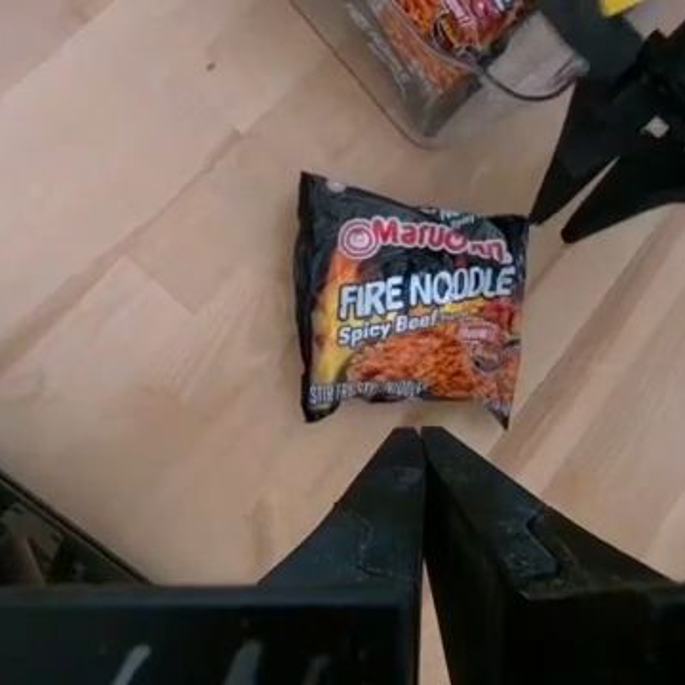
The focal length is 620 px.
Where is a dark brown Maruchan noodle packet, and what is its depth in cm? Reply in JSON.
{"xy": [410, 273], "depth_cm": 33.4}
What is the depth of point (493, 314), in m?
0.348
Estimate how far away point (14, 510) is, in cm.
24.6
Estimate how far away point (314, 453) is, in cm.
34.8
